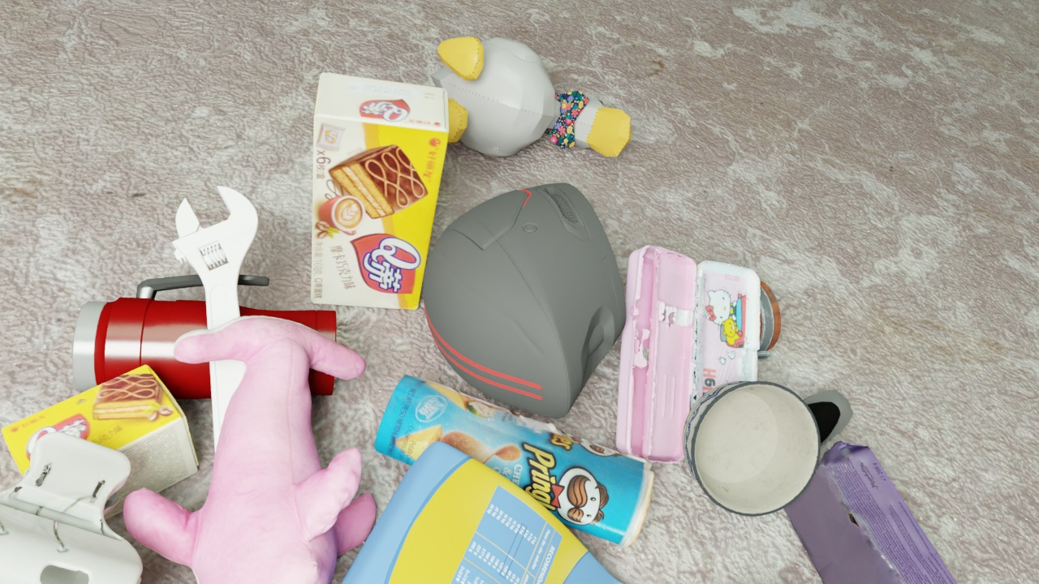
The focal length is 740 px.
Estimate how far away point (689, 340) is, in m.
0.692
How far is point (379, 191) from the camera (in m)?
0.657
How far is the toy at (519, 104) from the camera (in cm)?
93.9
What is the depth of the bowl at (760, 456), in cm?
65.7
